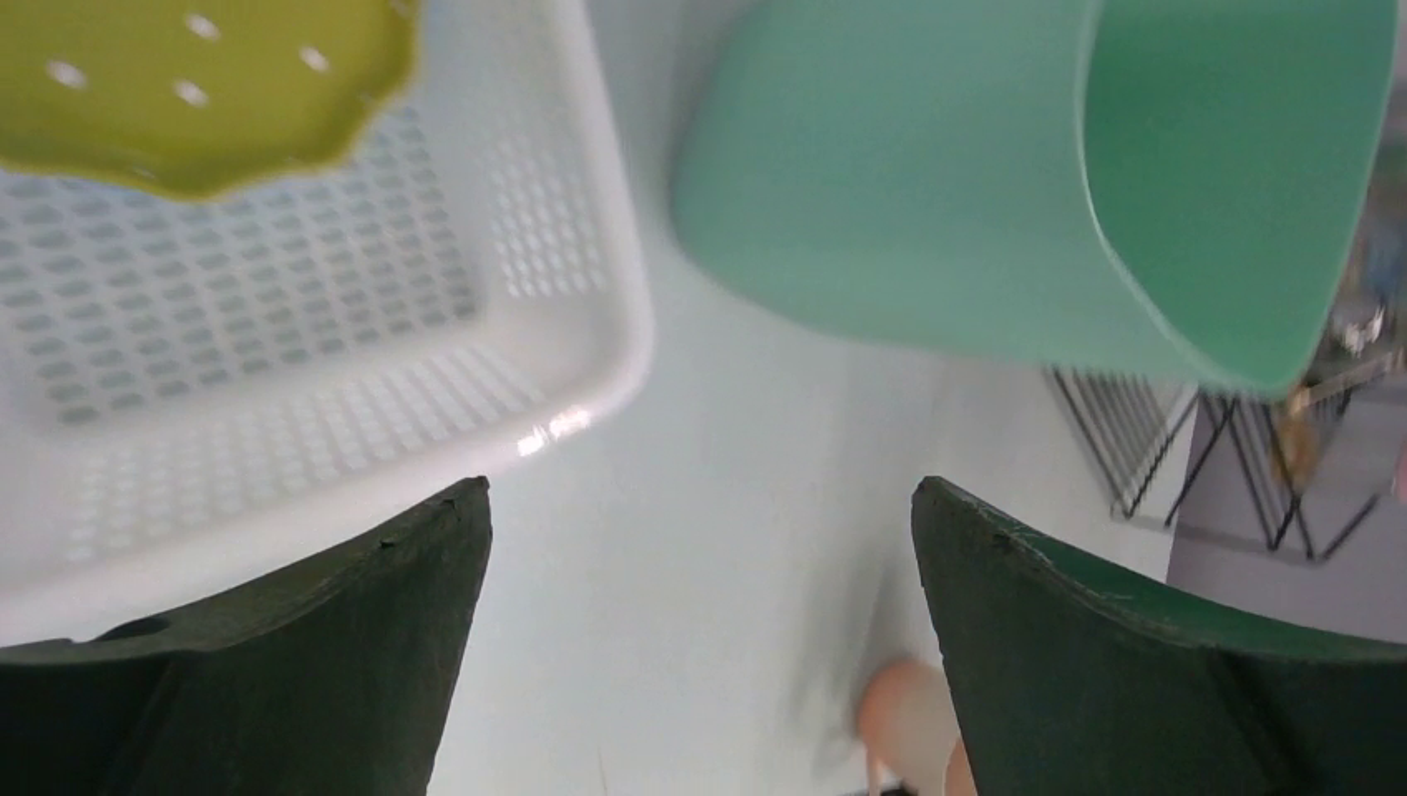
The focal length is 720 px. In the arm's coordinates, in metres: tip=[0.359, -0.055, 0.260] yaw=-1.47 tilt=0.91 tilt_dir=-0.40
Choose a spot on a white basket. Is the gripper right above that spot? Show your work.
White basket: at (301, 349)
Spot straight below the gripper: (497, 412)
Gap right in the image ≈ -0.064 m
Gap up in the image ≈ 0.025 m
Image right, in the arm's axes = (cos(yaw), sin(yaw)) = (cos(-1.47), sin(-1.47)) = (0.101, -0.995)
Image up, in the arm's axes = (-sin(yaw), cos(yaw)) = (0.995, 0.101)
Move = gap right · image right + gap up · image up = -0.064 · (0.101, -0.995) + 0.025 · (0.995, 0.101) = (0.018, 0.066) m
Target = tip + move = (0.359, -0.055) + (0.018, 0.066) = (0.377, 0.011) m
Distance to move = √(0.018² + 0.066²) = 0.068 m
Lined up (within 0.02 m)? 0.068 ≥ 0.02, so no
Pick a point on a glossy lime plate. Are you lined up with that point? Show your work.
Glossy lime plate: at (178, 98)
Spot straight below the gripper: (497, 412)
Gap right in the image ≈ -0.100 m
Gap up in the image ≈ 0.121 m
Image right, in the arm's axes = (cos(yaw), sin(yaw)) = (cos(-1.47), sin(-1.47)) = (0.101, -0.995)
Image up, in the arm's axes = (-sin(yaw), cos(yaw)) = (0.995, 0.101)
Move = gap right · image right + gap up · image up = -0.100 · (0.101, -0.995) + 0.121 · (0.995, 0.101) = (0.110, 0.112) m
Target = tip + move = (0.359, -0.055) + (0.110, 0.112) = (0.469, 0.057) m
Distance to move = √(0.110² + 0.112²) = 0.157 m
Lined up (within 0.02 m)? 0.157 ≥ 0.02, so no
